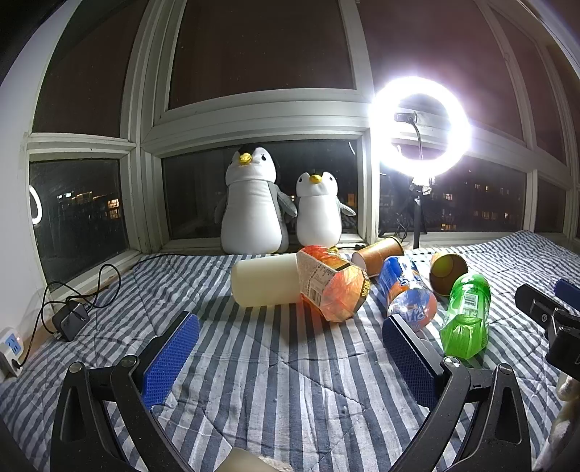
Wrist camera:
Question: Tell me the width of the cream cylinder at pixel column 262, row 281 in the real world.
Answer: approx. 9.4 cm

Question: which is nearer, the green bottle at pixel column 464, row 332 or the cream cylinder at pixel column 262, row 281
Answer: the green bottle

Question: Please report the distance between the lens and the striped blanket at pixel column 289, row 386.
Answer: approx. 18.2 cm

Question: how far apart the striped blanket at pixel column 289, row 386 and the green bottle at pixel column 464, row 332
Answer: approx. 18.7 cm

